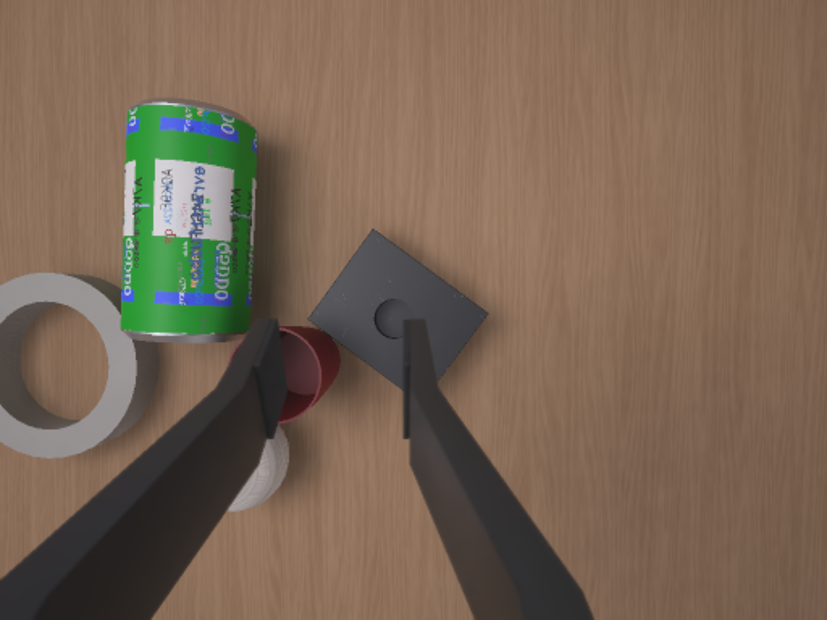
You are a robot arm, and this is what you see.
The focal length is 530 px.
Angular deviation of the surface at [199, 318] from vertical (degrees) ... 54
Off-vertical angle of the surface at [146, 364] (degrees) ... 0
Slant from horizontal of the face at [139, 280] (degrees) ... 18
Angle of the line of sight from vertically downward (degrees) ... 4
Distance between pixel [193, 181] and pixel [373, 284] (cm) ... 10.6
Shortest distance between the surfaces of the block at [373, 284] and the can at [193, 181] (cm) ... 3.3
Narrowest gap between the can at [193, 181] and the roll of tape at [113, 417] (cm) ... 0.9
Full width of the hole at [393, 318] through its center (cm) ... 2.2
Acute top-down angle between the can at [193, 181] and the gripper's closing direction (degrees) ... 87
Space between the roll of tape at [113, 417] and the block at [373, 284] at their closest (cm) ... 10.4
